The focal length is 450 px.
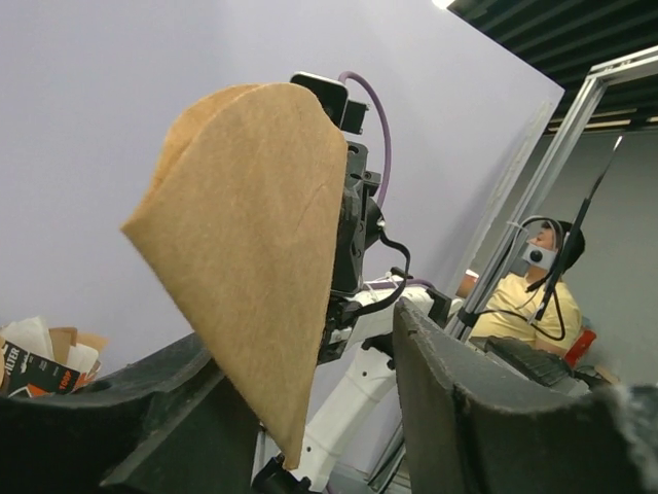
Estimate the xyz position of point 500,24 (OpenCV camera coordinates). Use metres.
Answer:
(1.163, -1.510, 2.979)

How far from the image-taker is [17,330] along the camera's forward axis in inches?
23.19

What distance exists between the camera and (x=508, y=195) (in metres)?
0.95

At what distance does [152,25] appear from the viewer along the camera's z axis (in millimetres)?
770

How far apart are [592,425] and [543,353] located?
1.02m

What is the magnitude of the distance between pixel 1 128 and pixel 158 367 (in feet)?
2.89

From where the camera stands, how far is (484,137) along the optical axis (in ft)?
3.00

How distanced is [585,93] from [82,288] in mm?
986

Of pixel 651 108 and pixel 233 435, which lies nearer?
pixel 233 435

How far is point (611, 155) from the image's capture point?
3.41m

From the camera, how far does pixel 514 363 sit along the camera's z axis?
2.489ft

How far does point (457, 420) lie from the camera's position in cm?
6.0

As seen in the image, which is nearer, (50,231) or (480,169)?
(50,231)

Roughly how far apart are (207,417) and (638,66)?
868 mm

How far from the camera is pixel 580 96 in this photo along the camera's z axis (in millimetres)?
807

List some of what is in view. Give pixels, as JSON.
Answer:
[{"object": "filter", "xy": [258, 257]}]

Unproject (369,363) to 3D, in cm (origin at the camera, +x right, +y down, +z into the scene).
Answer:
(5.5, 15.8, 59.9)
